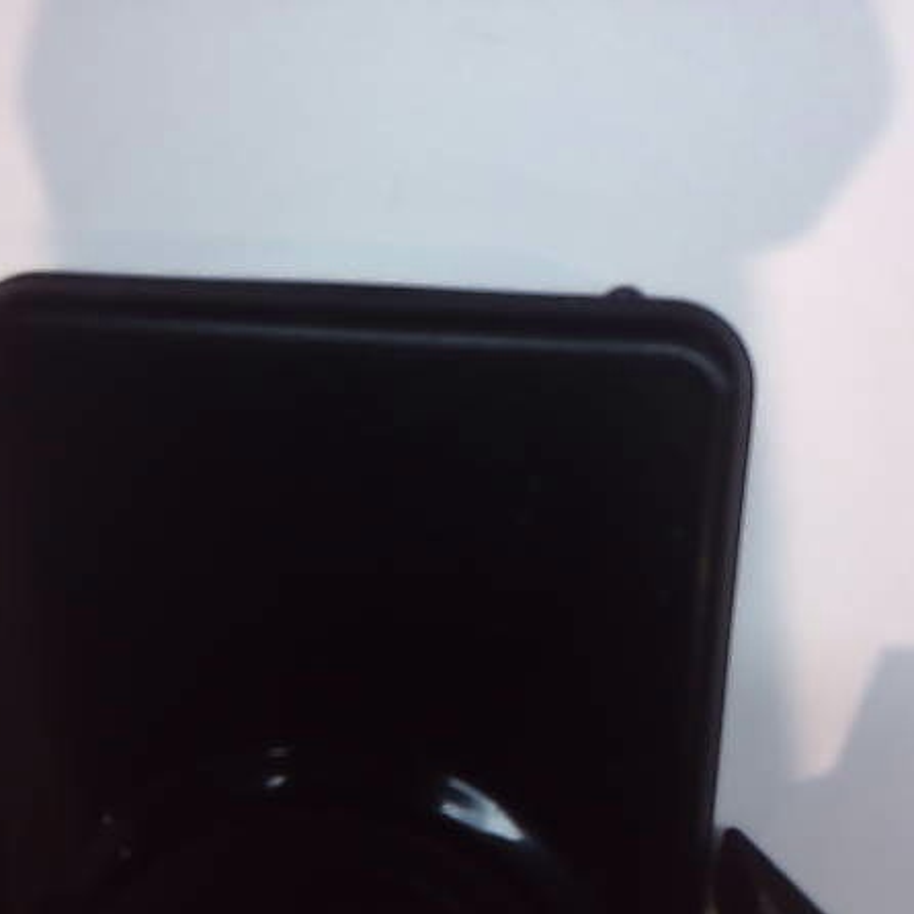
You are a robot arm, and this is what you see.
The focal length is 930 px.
planar fingertip move to the power bank ... 2 millimetres to the right, then 30 millimetres up
